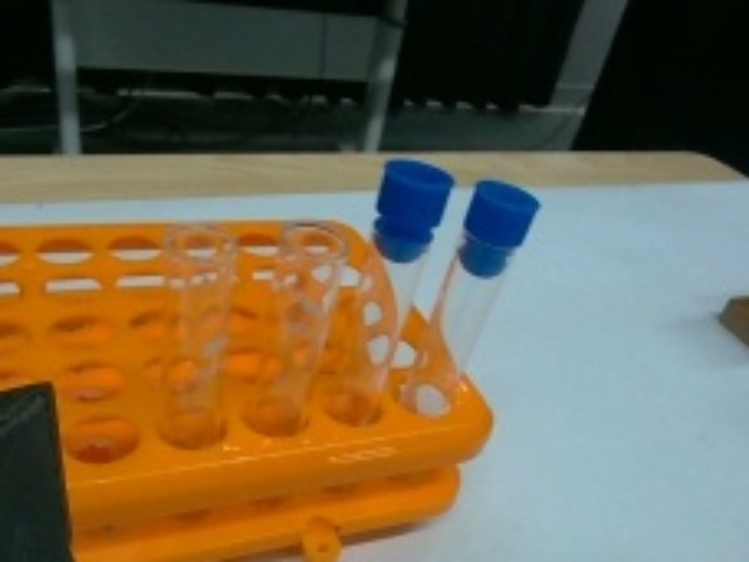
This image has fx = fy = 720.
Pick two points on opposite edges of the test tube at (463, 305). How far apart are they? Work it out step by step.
True size ≈ 6.9 cm
Opposite edges: (420, 413), (512, 184)
Size in the image = √((512 − 420)² + (413 − 184)²) = 247 px
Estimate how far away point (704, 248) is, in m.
0.456
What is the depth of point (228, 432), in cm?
18.7
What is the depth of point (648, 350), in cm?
34.9
